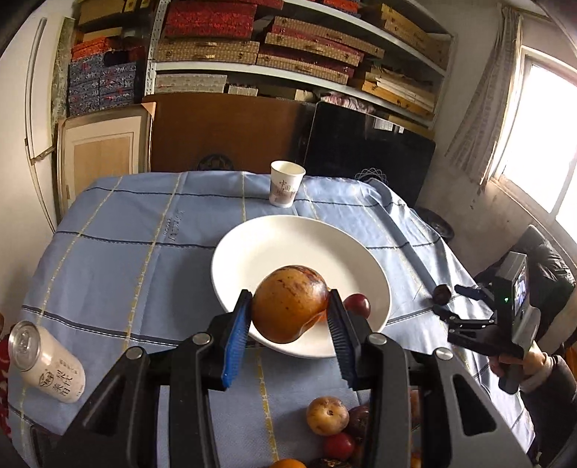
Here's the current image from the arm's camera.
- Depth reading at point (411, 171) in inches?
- 55.8 in
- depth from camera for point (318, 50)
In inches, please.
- 36.3 in
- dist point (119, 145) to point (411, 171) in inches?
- 72.1 in
